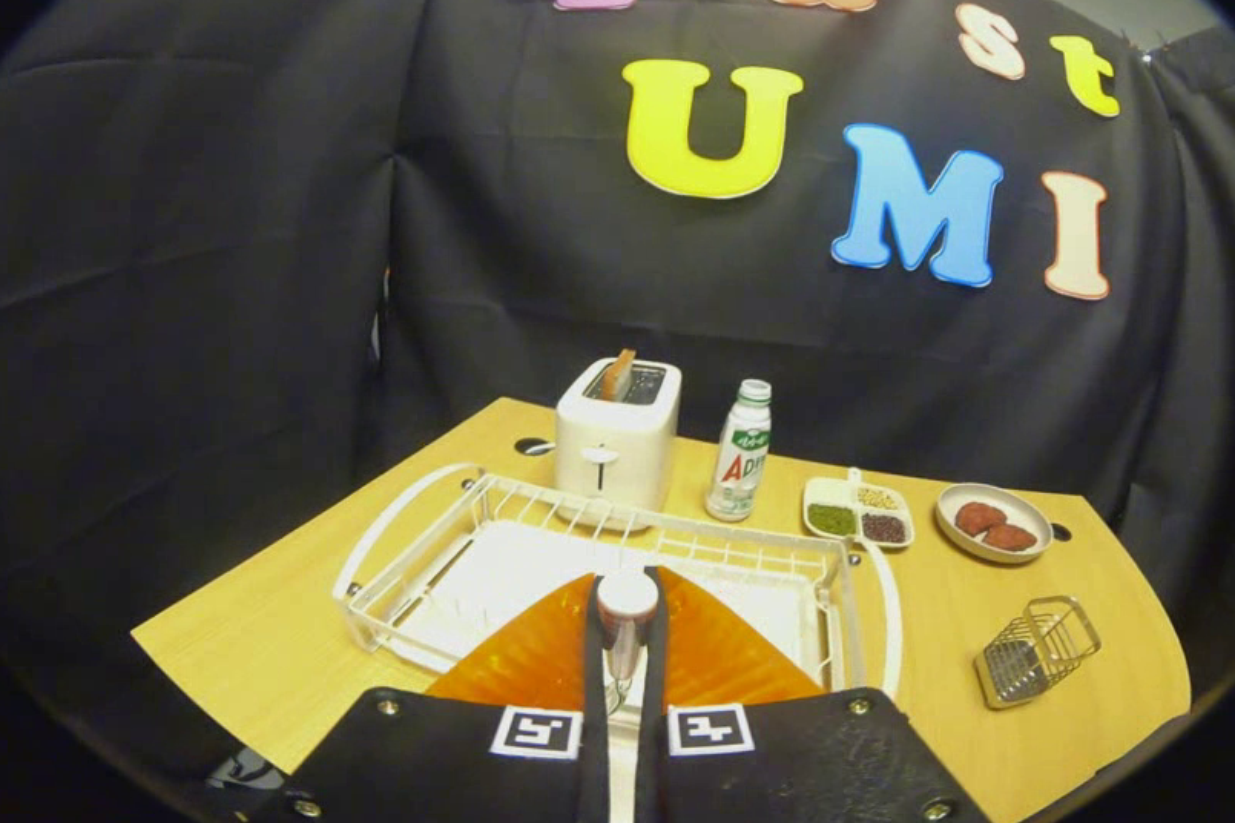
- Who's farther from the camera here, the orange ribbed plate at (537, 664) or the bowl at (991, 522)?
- The bowl.
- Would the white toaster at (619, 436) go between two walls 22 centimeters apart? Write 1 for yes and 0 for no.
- 1
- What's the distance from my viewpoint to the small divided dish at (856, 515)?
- 57.7 centimeters.
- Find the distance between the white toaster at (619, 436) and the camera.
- 48.8 centimeters.
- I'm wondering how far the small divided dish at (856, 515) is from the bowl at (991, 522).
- 20.7 centimeters.
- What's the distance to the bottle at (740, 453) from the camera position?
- 53.7 centimeters.
